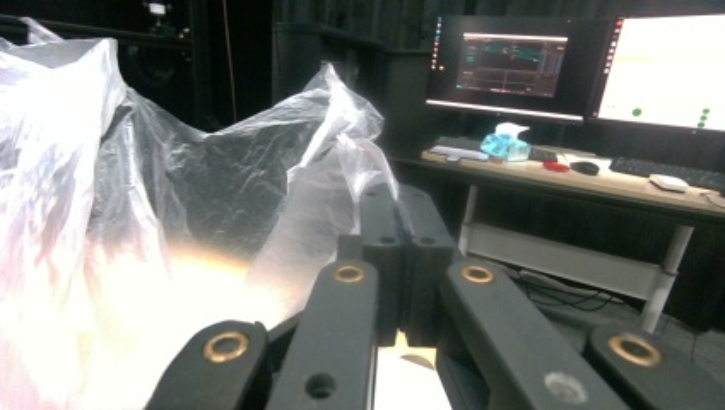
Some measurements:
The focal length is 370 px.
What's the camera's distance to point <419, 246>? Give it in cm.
8 centimeters
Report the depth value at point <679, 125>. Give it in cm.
119 centimeters
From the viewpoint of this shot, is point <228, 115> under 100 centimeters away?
nope
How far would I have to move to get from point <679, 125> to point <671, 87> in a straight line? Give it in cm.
12 centimeters
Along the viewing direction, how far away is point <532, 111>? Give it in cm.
141 centimeters
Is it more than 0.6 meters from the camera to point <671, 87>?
yep
